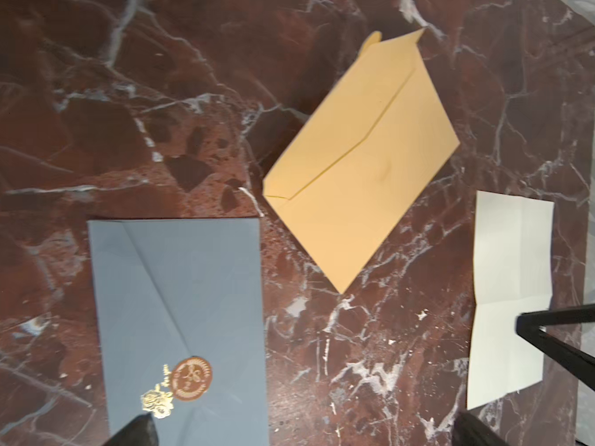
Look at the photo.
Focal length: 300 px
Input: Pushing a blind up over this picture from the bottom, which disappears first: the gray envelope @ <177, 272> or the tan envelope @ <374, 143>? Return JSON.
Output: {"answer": "the gray envelope"}
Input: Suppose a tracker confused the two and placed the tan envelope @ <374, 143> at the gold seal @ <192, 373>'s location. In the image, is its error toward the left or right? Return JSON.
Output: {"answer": "left"}
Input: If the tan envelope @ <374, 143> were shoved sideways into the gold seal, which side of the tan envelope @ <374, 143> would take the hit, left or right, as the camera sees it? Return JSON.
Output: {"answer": "left"}
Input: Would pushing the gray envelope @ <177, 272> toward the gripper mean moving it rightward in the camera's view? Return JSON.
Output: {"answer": "yes"}
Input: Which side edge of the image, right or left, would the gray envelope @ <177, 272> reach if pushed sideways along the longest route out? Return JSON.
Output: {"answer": "right"}
